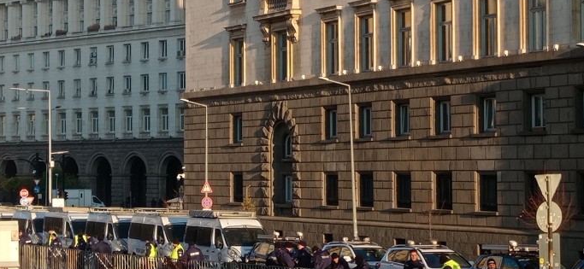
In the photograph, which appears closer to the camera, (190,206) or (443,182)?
(443,182)

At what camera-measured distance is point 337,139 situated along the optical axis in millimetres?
61237

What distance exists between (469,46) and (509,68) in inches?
110

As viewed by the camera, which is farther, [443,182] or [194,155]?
[194,155]

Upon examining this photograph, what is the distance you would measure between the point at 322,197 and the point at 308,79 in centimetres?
507

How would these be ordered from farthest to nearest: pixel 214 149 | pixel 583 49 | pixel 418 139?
pixel 214 149 > pixel 418 139 > pixel 583 49

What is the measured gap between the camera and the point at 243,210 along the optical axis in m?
65.8

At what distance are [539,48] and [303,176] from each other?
15.8 m

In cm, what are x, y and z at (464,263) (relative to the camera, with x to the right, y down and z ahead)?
(466, 349, 3989)

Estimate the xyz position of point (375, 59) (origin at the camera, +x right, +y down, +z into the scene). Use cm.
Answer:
(337, -303, 5905)

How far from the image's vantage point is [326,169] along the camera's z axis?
62161 millimetres

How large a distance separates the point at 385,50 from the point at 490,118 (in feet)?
22.4

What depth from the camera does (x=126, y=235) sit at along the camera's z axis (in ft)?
190

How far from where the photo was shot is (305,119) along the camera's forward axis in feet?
208

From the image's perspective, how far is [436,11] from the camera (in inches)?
2211

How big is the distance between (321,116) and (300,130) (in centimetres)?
165

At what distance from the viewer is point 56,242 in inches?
2324

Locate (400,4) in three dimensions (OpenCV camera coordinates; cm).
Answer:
(429, -513, 5784)

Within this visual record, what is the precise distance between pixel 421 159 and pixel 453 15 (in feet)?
18.9

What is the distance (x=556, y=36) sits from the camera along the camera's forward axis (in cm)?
4987

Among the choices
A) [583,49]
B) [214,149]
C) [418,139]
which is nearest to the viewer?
[583,49]

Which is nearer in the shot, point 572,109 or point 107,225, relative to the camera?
point 572,109

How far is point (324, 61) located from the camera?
6234 cm
